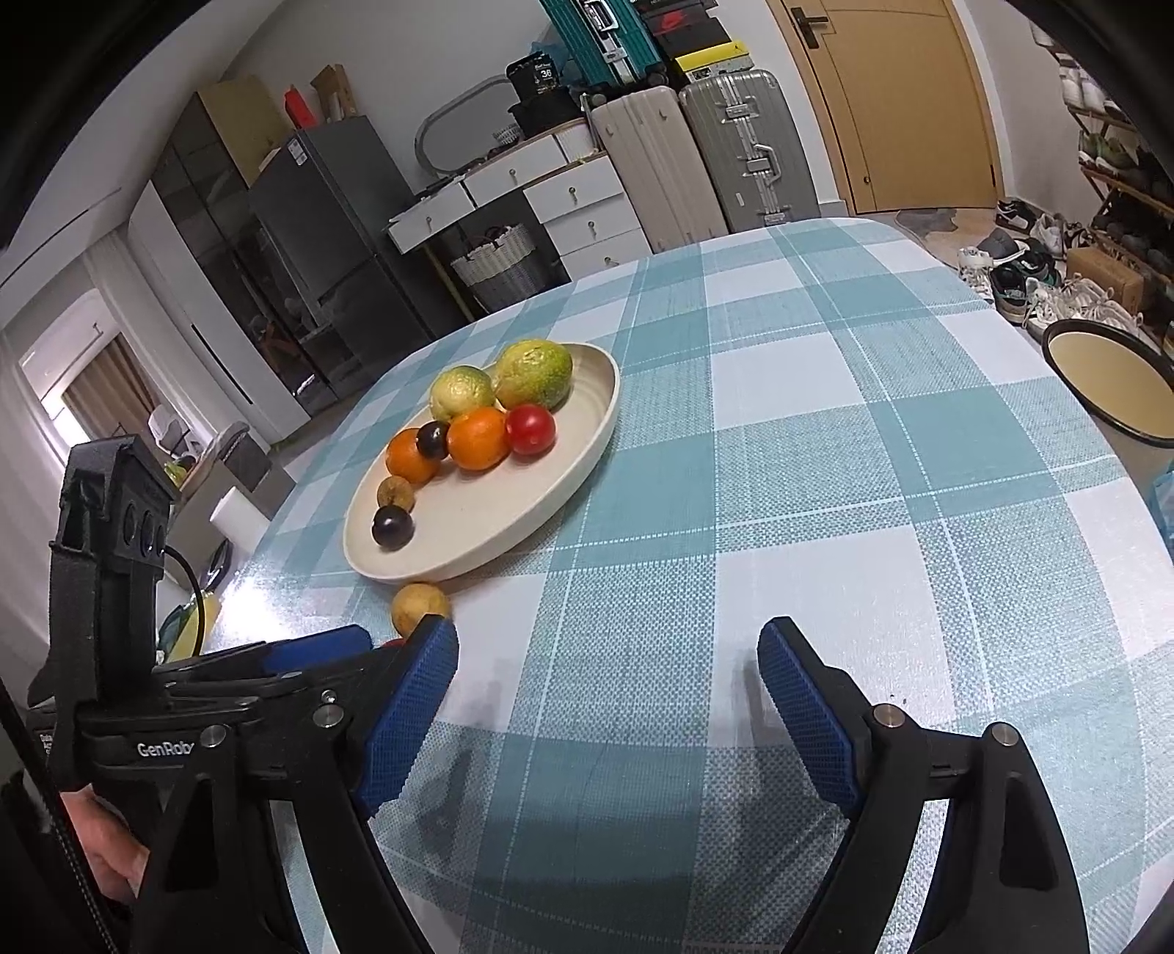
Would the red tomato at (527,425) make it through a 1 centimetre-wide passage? No
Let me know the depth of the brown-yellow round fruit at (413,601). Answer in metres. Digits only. 0.181
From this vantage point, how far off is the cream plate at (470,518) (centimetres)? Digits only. 24.3
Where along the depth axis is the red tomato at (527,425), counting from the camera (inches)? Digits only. 9.4
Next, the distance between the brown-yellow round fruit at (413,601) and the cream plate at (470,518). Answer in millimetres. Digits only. 72
